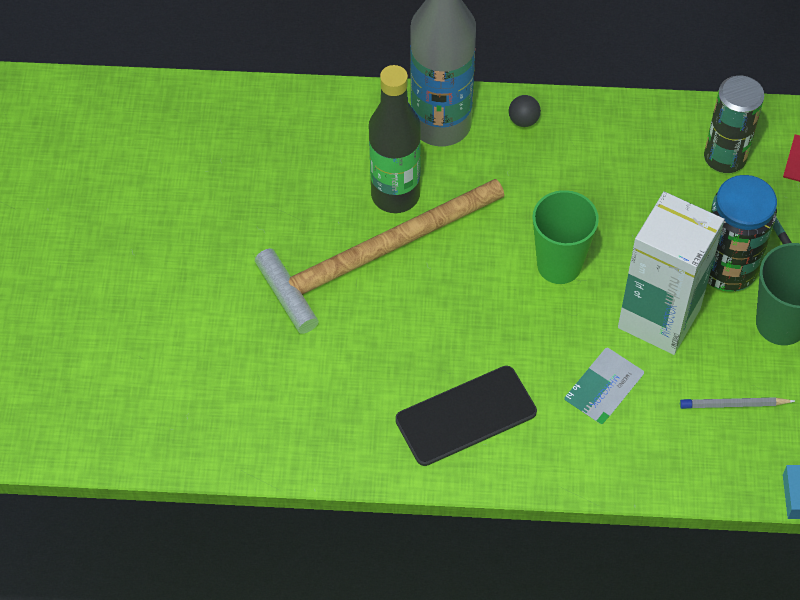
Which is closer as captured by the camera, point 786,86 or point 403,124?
point 403,124

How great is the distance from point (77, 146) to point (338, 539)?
790mm

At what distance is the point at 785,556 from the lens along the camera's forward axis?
2.711 meters

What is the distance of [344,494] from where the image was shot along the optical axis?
2010 mm

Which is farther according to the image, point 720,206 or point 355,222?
point 355,222

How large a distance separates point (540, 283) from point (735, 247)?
0.236 meters

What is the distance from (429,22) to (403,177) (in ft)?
0.610

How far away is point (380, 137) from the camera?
81.82 inches

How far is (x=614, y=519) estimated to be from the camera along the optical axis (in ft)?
6.590

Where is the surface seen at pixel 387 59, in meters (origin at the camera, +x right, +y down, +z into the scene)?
(-0.022, -0.422, 3.192)

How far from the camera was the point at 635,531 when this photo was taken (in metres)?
2.733

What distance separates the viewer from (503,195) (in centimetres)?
219.4

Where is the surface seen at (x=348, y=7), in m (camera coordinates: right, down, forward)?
(-0.092, -0.523, 3.253)

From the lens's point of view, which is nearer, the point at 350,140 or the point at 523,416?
the point at 523,416

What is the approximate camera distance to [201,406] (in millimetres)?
2067

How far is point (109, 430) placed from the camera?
205.2 centimetres

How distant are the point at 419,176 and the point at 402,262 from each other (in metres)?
0.105
